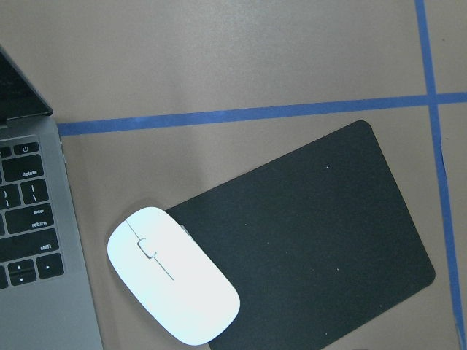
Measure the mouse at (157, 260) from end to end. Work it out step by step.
Physical size ~ 12.3 cm
Edge pixels: (124, 221), (219, 333)
Size in the image = sqrt((219 - 124)**2 + (333 - 221)**2) = 147 px
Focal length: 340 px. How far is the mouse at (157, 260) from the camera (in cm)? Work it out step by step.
Distance from the camera = focal length * physical size / size in the image = 340 * 12.3 / 147 = 28.4 cm
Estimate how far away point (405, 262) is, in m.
0.334
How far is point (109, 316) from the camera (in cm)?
28.5
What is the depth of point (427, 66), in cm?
35.0
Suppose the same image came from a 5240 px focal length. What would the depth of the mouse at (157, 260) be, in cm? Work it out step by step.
Distance from the camera = focal length * physical size / size in the image = 5240 * 12.3 / 147 = 438.4 cm
